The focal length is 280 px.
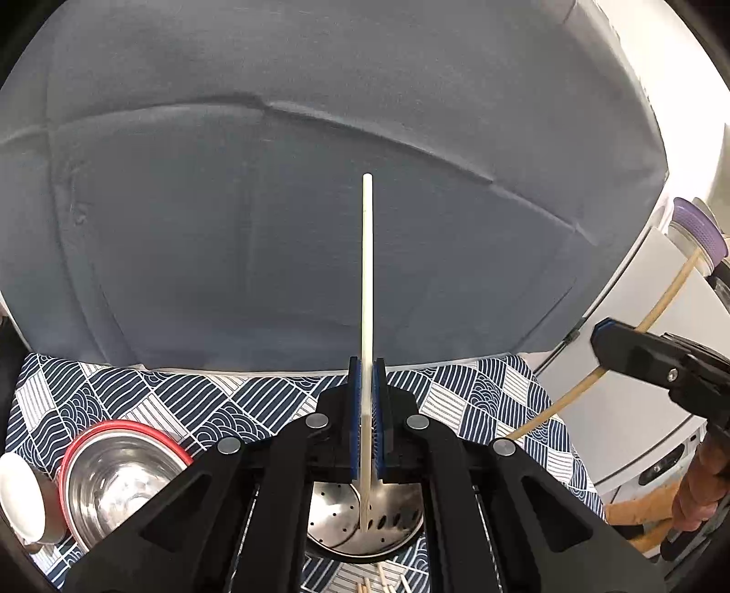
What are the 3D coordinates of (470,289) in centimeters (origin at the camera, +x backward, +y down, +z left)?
(-34.8, -1.1, -13.8)

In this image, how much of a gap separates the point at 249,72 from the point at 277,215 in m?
0.113

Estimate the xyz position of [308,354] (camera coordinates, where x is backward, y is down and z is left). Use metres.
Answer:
(-0.350, 0.073, 0.071)

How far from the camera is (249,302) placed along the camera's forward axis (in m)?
0.261

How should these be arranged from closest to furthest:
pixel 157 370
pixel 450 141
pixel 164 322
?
1. pixel 450 141
2. pixel 164 322
3. pixel 157 370

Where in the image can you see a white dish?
(18,492)

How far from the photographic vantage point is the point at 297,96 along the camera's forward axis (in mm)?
146

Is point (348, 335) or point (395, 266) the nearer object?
point (395, 266)

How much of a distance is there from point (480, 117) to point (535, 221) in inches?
6.47

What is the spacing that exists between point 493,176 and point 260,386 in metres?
0.368

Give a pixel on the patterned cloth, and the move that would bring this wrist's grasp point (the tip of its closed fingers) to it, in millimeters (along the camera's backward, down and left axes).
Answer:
[159,397], offset (-136, 89, 254)

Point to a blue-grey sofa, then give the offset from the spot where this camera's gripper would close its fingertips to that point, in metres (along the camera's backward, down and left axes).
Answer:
[319, 205], offset (-0.080, -0.107, 0.035)

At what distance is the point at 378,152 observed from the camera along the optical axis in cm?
19.1

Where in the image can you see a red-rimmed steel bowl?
(114, 478)

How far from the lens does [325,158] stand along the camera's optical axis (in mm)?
184

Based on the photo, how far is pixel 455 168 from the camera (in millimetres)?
217

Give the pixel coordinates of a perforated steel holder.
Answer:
[337,515]

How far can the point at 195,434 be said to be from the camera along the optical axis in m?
0.259

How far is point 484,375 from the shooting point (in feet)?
1.618

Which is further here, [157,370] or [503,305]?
[503,305]

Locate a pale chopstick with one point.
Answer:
(367,273)

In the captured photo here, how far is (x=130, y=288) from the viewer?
0.659ft

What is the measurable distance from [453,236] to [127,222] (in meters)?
0.304
